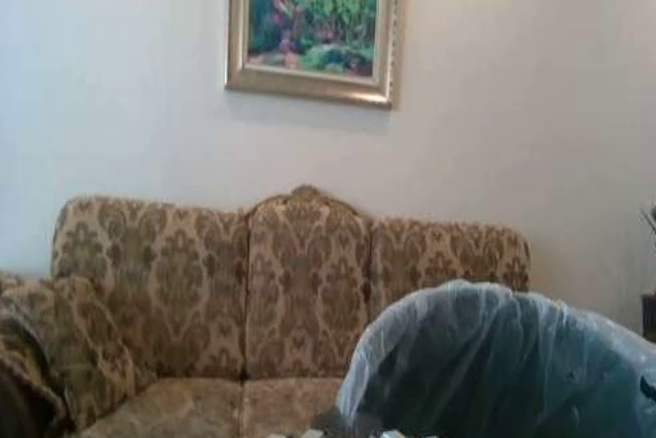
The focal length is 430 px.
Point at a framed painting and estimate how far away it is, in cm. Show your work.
Pixel: (312, 20)
Edges: (229, 27), (396, 32)
Size in pixels = √((396 - 229)² + (32 - 27)²) = 167 px
Real size ≈ 78.5 cm
Distance = focal length × real size / size in pixels = 430 × 78.5 / 167 = 202.1 cm
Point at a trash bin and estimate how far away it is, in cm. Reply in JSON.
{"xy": [619, 436], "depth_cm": 26.4}
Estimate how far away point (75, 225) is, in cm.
166.3
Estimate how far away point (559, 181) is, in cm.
230.6
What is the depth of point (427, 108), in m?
2.166
